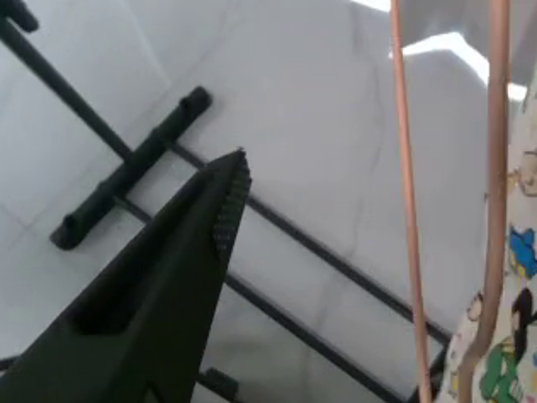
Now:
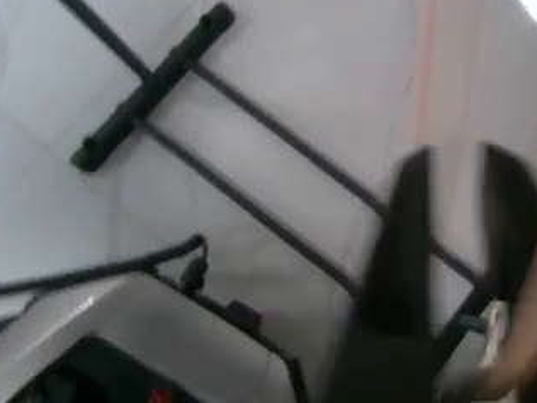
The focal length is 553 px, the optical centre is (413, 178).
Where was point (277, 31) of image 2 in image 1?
[251, 111]
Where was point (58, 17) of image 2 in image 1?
[43, 104]
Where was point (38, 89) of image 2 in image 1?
[20, 171]
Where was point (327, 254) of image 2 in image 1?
[300, 319]
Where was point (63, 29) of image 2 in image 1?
[47, 115]
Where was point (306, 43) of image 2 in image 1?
[278, 121]
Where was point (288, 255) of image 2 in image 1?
[263, 323]
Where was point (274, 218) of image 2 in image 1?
[249, 287]
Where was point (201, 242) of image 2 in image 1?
hidden
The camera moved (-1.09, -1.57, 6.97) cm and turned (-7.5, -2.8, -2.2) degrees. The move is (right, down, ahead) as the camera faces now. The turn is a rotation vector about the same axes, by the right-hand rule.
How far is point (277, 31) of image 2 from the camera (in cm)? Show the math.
Match in image 1: (251, 111)
Lens distortion: small
With the camera's turn undone = (251, 111) rotated by (7.5, 2.8, 2.2) degrees = (280, 32)
Disparity in x = 280 - 277 = 3 px, too small to triangulate
Depth ≈ 107.4 cm
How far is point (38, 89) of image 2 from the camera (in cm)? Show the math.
Match in image 1: (20, 171)
Lens distortion: too large to triangulate
Depth ≈ 101.5 cm
